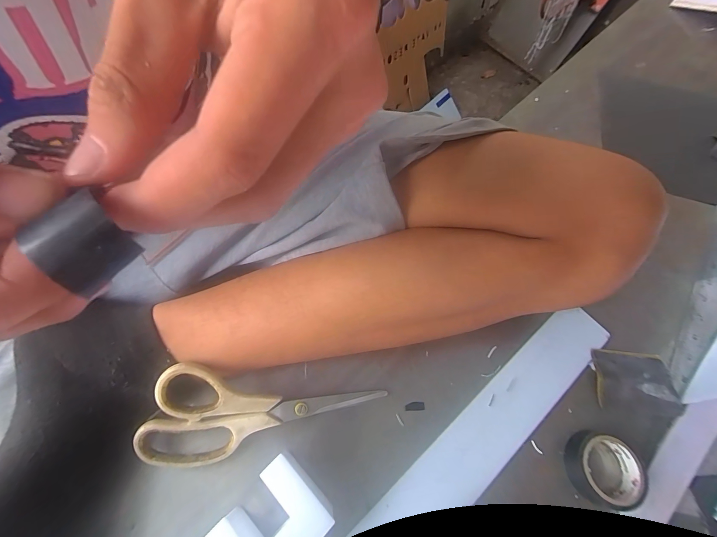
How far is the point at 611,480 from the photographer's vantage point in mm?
277

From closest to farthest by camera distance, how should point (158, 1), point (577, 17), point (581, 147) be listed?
point (158, 1)
point (581, 147)
point (577, 17)

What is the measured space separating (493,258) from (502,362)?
0.406ft

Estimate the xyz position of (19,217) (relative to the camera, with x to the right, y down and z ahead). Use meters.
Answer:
(-0.076, -0.011, 0.074)

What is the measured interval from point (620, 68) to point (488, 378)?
60.3 centimetres

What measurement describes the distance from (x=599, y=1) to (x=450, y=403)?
2143mm

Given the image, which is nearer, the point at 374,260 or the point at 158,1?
the point at 158,1

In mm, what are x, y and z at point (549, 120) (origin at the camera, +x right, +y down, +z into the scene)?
(272, -212, 472)

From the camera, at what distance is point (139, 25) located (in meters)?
0.079

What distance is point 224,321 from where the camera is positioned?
25.6 centimetres

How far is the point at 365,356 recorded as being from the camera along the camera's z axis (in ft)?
1.004

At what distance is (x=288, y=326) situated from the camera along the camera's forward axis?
0.249 m

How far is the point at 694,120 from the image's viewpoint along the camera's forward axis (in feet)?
1.681

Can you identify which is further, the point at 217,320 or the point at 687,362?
the point at 687,362

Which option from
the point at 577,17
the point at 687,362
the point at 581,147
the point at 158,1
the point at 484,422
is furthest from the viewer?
the point at 577,17

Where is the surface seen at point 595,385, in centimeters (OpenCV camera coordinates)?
(21.6, 10.6, 30.2)

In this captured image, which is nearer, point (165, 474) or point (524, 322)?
point (165, 474)

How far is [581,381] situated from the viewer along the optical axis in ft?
1.001

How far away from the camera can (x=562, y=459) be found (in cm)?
27.6

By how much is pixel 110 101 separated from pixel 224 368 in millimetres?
214

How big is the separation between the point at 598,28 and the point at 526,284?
2030mm

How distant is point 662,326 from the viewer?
1.096ft
